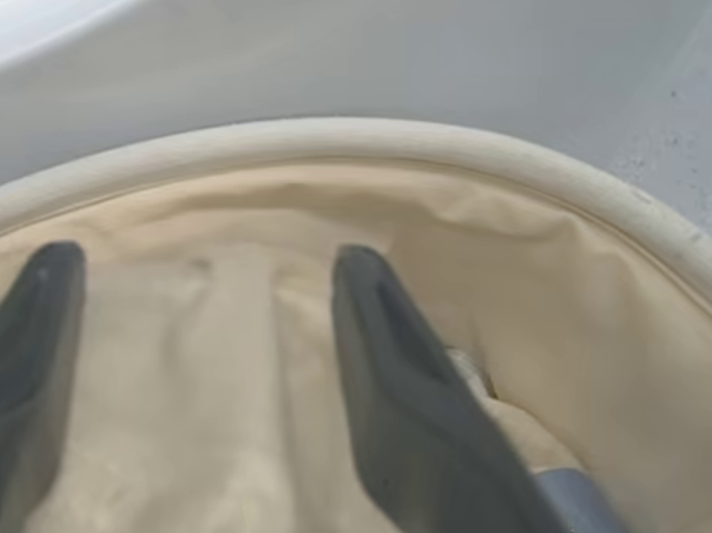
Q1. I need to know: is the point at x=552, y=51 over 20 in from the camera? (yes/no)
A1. no

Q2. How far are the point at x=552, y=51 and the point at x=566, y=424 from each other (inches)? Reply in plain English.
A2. approx 5.2 in

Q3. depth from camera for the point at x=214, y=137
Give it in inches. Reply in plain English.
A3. 10.2 in from the camera.

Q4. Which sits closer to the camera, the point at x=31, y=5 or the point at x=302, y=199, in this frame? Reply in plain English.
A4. The point at x=31, y=5 sits closer.

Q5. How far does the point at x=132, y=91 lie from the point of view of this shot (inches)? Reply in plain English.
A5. I'd say 9.6 in.

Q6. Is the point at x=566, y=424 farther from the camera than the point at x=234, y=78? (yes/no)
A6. yes

